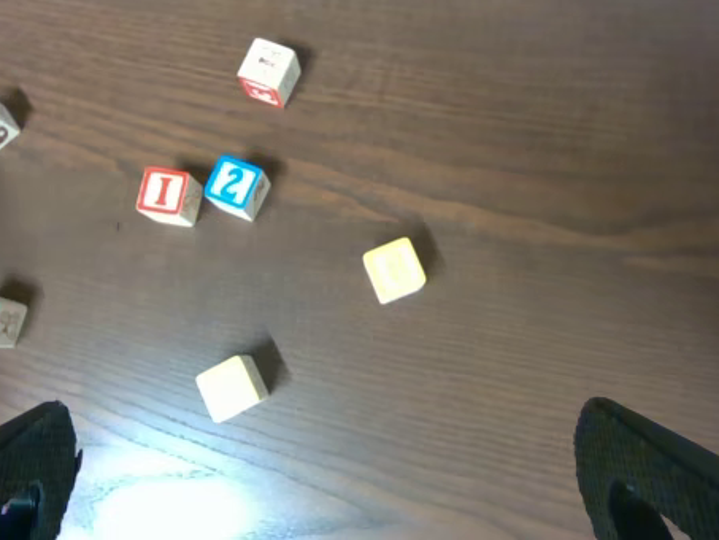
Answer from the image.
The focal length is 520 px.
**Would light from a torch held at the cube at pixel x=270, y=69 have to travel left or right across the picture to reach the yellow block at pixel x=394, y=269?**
Right.

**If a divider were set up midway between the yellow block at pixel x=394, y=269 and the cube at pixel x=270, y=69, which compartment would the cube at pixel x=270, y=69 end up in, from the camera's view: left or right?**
Left.

